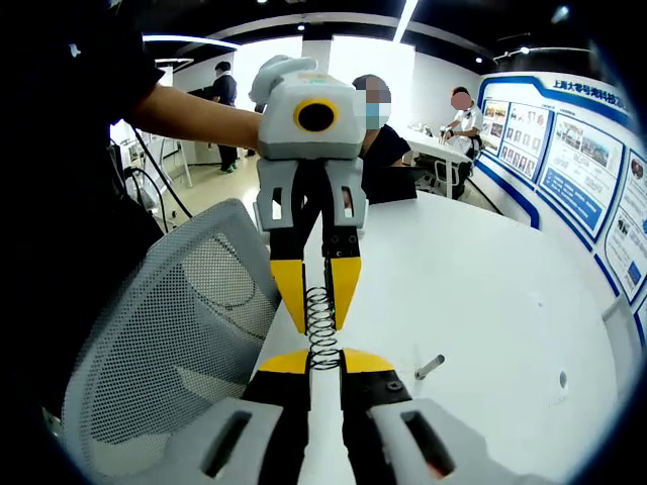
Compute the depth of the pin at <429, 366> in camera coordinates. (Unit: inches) The depth is 8.2 inches.
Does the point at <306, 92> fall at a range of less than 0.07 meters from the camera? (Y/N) N
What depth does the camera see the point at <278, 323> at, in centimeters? It's 28.6 centimeters away.
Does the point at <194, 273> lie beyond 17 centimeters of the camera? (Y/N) Y
